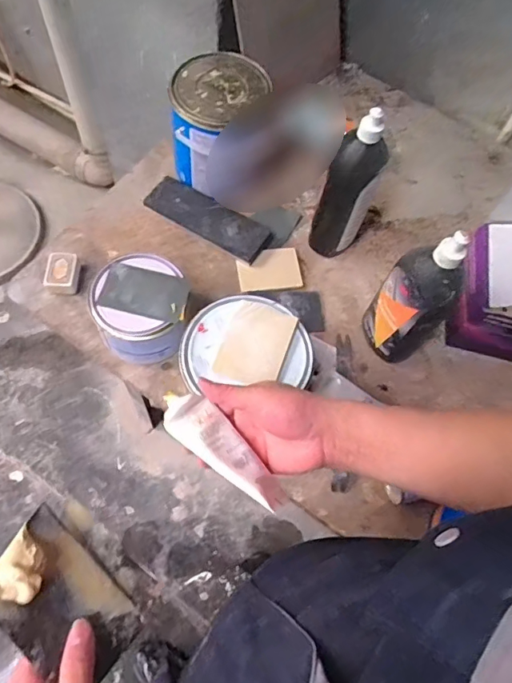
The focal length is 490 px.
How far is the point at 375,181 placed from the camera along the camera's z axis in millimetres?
718

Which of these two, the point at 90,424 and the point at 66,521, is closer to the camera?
the point at 66,521

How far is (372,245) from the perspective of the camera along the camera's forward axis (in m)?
0.872

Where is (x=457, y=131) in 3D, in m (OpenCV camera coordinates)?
(0.418, -0.436, 1.021)

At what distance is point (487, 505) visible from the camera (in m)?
0.398

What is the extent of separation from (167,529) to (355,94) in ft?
3.873

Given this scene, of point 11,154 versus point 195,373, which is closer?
point 195,373

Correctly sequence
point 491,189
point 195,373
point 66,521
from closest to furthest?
1. point 66,521
2. point 195,373
3. point 491,189

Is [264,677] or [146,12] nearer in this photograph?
[264,677]

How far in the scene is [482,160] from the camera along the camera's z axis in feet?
3.420

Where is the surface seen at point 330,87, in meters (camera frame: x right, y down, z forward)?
(0.161, -0.554, 1.072)

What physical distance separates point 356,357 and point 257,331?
0.231 m

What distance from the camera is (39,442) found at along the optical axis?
141.0cm

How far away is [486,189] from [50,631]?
1010 millimetres

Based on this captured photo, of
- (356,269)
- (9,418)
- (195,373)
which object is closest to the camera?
(195,373)

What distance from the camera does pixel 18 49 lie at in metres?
2.044

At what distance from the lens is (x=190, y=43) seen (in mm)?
1051

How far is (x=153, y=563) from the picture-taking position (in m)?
1.310

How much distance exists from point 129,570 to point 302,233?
621mm

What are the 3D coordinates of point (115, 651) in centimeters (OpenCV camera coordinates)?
(-10.3, 22.7, 36.0)

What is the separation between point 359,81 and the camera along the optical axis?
1087mm

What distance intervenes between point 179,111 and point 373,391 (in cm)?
52.0

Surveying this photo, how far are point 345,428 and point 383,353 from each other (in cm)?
36.1
